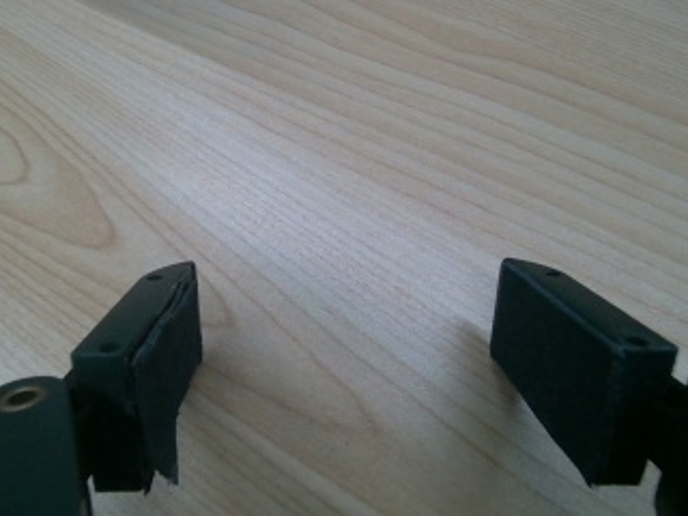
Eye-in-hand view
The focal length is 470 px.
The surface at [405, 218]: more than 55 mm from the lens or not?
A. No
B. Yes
B
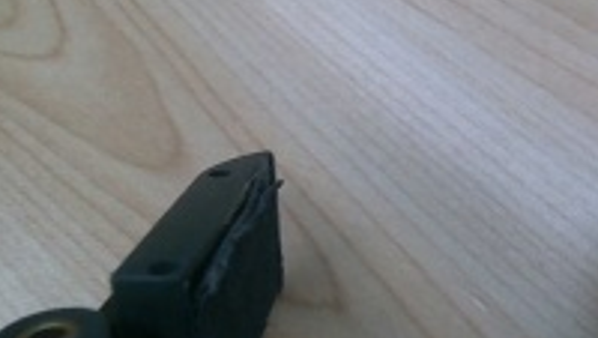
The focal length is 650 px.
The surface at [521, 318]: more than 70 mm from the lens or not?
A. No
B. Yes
B
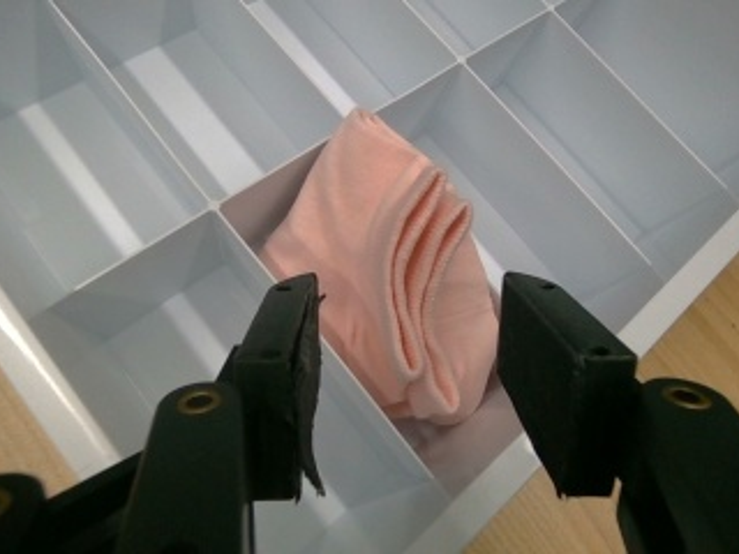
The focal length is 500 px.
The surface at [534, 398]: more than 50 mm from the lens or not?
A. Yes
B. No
A
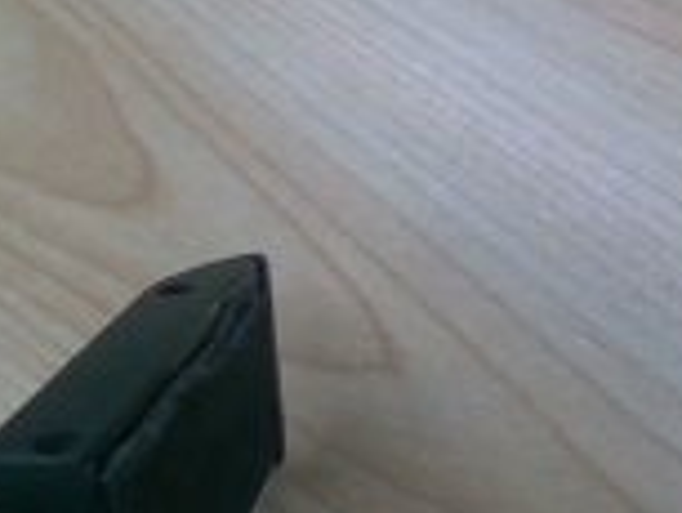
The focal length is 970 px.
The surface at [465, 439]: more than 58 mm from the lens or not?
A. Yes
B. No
A
